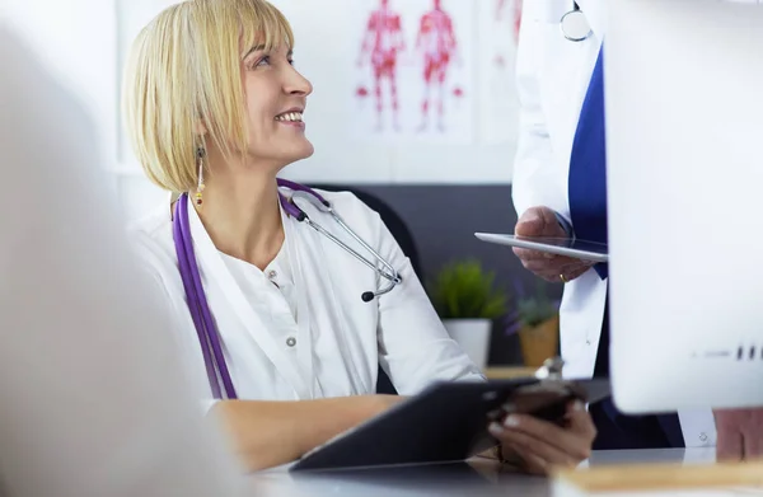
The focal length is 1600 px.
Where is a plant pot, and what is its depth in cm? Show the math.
Pixel: (539, 342)
Opposite edges: (525, 365), (557, 315)
Apparent span = sqrt((557 - 525)^2 + (365 - 315)^2) = 59 px
Actual span ≈ 13.5 cm
Depth = focal length * actual span / apparent span = 1600 * 13.5 / 59 = 366.1 cm
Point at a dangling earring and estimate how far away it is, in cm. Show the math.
Pixel: (200, 176)
Opposite edges: (199, 206), (201, 146)
Apparent span = sqrt((201 - 199)^2 + (206 - 146)^2) = 60 px
Actual span ≈ 8.6 cm
Depth = focal length * actual span / apparent span = 1600 * 8.6 / 60 = 229.3 cm
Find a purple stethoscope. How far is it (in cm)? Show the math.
Pixel: (200, 294)
Opposite edges: (192, 312), (345, 225)
Apparent span = sqrt((345 - 192)^2 + (312 - 225)^2) = 176 px
Actual span ≈ 23.2 cm
Depth = focal length * actual span / apparent span = 1600 * 23.2 / 176 = 210.9 cm
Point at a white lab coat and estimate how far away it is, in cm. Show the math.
Pixel: (327, 310)
Opposite edges: (149, 270), (482, 376)
Apparent span = sqrt((482 - 149)^2 + (376 - 270)^2) = 349 px
Actual span ≈ 48.1 cm
Depth = focal length * actual span / apparent span = 1600 * 48.1 / 349 = 220.5 cm
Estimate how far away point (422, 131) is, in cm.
377.5
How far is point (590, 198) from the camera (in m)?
2.226
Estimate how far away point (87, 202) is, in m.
1.279
